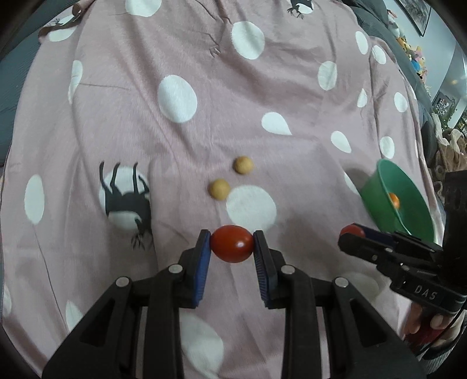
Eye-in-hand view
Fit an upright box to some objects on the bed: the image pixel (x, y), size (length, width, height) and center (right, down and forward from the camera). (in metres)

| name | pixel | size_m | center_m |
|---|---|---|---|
| small yellow ball | [219, 189] | [0.024, 0.022, 0.018] | [-0.018, 0.002, 0.230] |
| small yellow ball | [243, 165] | [0.027, 0.019, 0.022] | [0.014, -0.032, 0.261] |

